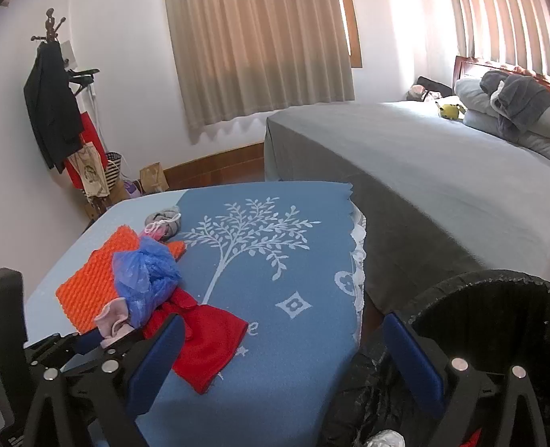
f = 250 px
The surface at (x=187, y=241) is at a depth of 0.35 m.
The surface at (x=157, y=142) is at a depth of 1.94 m.
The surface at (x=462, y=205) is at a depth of 0.39 m.
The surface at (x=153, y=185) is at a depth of 2.00 m.
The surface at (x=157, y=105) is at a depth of 1.77 m.
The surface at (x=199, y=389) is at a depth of 0.16 m.
